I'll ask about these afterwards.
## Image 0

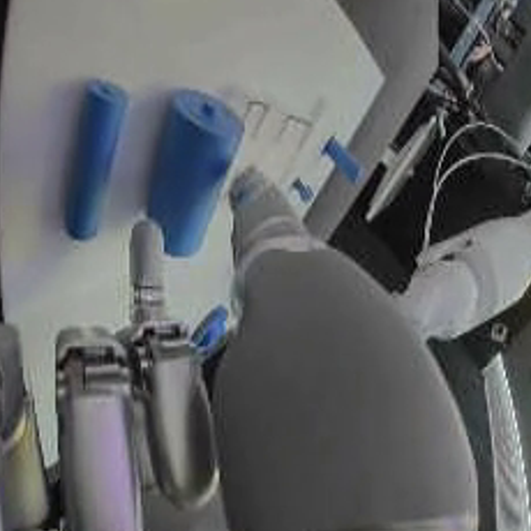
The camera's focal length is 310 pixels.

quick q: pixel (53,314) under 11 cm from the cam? nope
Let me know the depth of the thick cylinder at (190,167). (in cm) 12.5 cm
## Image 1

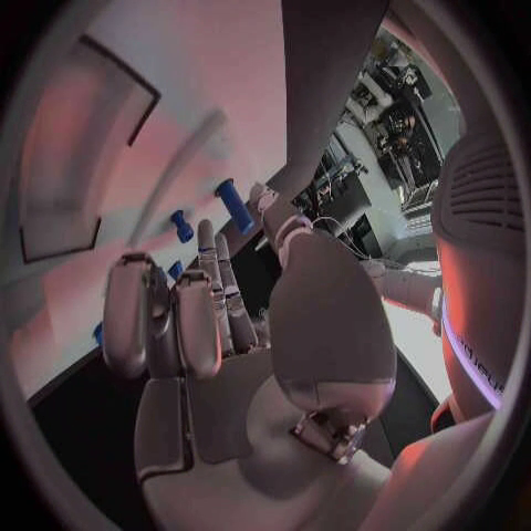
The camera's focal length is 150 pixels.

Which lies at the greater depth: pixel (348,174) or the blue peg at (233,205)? pixel (348,174)
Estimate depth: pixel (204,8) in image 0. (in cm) 10.8 cm
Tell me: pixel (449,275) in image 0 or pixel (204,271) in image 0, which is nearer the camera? pixel (204,271) in image 0
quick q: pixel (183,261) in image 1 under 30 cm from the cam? yep
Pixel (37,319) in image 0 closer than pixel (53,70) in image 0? nope
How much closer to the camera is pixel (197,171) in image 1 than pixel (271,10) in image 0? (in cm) 4.4 cm
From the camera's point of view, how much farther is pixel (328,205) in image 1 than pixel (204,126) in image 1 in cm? 126.6 cm
